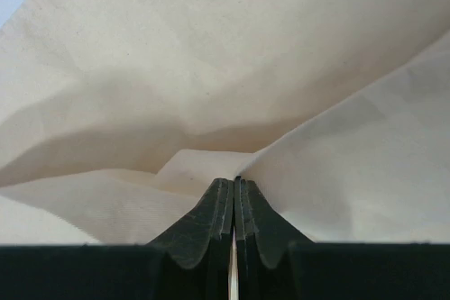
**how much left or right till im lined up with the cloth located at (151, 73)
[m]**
0.048 metres left.

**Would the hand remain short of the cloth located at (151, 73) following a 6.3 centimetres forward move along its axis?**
Yep.

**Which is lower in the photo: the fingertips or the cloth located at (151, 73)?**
The fingertips.

